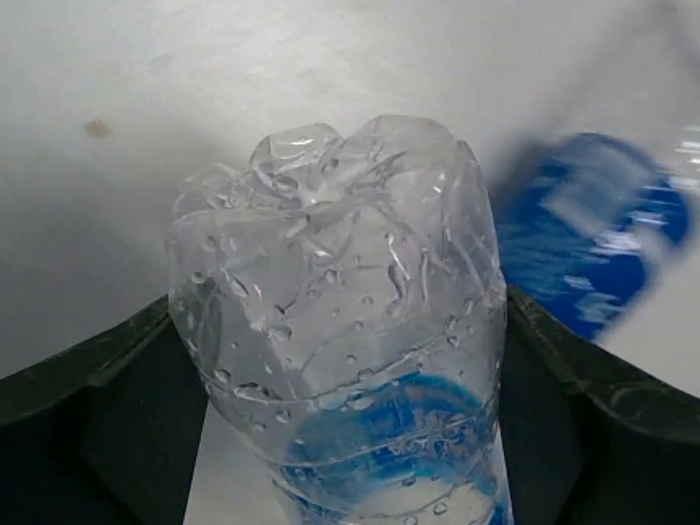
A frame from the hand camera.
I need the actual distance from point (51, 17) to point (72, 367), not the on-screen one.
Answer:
142 millimeters
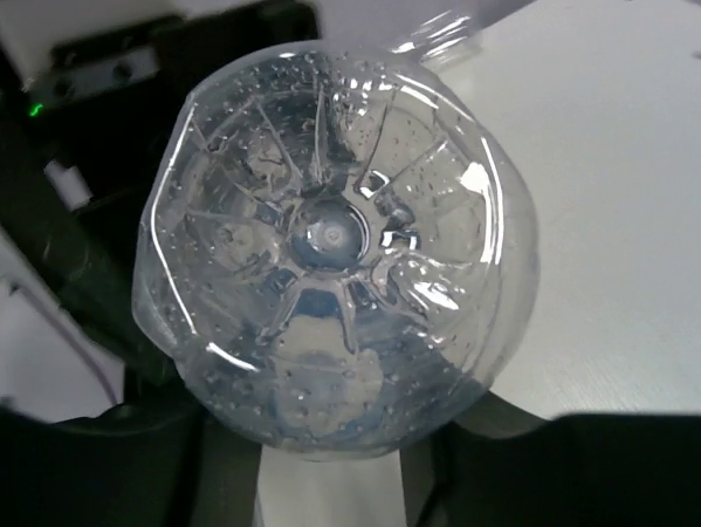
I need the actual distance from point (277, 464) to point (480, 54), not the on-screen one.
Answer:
620 millimeters
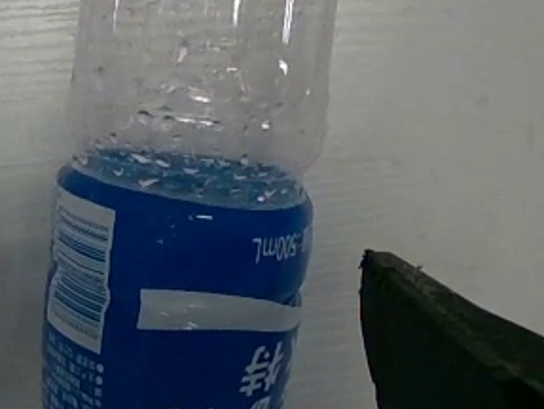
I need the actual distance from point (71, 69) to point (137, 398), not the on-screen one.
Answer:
95 millimeters
